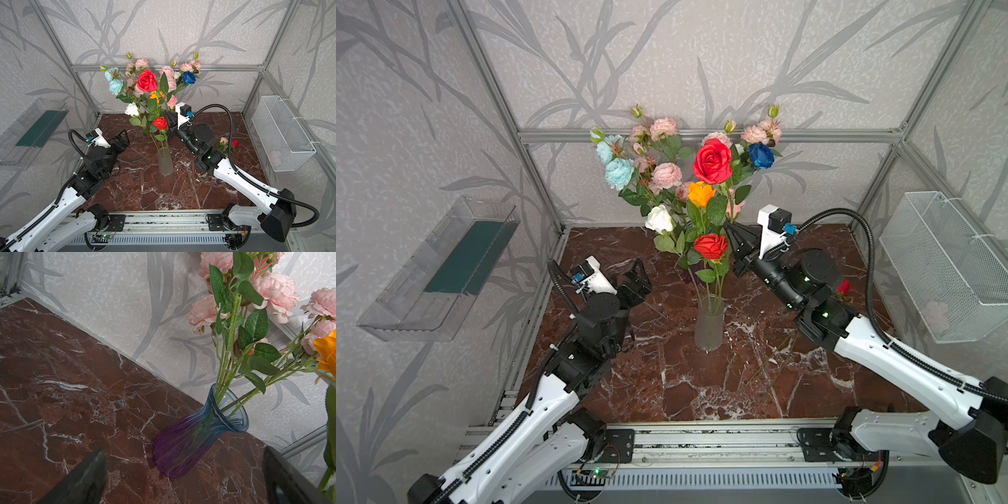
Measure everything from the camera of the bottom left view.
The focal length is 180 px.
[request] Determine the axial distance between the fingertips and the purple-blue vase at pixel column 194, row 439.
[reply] 19.8 centimetres
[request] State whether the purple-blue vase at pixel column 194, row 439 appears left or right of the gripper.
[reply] right
